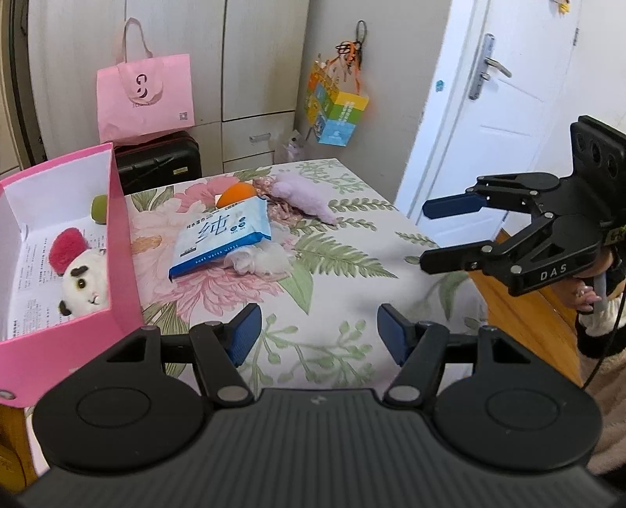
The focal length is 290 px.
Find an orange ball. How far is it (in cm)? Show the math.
Pixel: (236, 193)
Edges: (218, 199), (254, 186)
Span in the image = √((254 − 218)² + (199 − 186)²) = 38 px
Actual span ≈ 4.9 cm
Depth = focal length × actual span ÷ span in the image = 290 × 4.9 ÷ 38 = 37.4 cm
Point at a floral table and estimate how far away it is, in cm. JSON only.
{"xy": [336, 281], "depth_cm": 34.1}
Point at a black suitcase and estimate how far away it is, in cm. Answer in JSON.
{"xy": [158, 162], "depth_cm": 76.3}
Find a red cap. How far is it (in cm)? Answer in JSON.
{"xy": [67, 250], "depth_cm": 25.6}
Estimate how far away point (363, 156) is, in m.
0.929
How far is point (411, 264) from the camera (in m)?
0.380
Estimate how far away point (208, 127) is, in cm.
101.5
